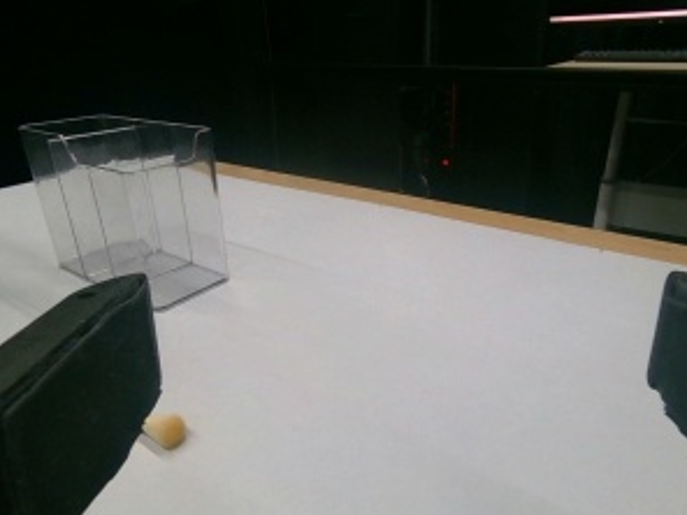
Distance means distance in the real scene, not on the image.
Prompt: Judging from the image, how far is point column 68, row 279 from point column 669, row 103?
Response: 1688 mm

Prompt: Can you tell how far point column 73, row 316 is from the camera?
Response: 70 mm

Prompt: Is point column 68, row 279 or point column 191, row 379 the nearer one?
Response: point column 191, row 379

